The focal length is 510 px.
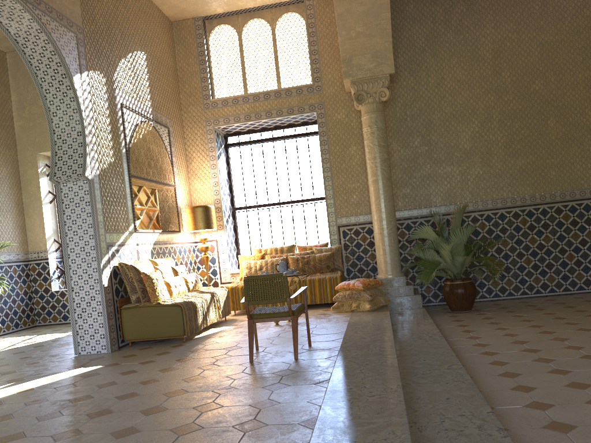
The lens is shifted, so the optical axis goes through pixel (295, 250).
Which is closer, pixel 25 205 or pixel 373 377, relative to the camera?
pixel 373 377

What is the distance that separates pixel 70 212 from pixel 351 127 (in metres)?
7.31

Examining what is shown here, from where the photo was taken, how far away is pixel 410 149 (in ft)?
42.8

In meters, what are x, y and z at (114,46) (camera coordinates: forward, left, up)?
(10.50, 3.72, 4.19)

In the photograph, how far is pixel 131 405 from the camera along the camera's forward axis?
5.63m

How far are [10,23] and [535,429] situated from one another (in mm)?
9164

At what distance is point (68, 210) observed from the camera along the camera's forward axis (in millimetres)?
9137

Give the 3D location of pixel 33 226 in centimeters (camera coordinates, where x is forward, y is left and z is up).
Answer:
(1477, 757, 67)

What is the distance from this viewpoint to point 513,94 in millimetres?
12624

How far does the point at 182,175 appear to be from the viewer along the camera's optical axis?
13.5 m

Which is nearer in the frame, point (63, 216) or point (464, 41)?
point (63, 216)

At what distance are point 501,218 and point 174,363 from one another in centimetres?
899

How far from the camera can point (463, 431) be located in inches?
174

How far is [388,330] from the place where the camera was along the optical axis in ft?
27.9

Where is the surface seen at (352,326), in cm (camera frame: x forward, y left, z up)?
(917, -102, -138)

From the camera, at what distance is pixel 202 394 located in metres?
5.76

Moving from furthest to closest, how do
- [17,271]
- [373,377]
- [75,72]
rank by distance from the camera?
[17,271], [75,72], [373,377]

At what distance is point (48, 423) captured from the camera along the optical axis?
17.4 feet

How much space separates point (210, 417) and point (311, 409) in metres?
0.97

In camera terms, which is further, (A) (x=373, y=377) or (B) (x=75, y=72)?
(B) (x=75, y=72)

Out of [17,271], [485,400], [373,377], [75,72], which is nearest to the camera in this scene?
[485,400]

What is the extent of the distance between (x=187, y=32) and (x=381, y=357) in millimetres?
11086

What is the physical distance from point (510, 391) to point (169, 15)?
1246 centimetres
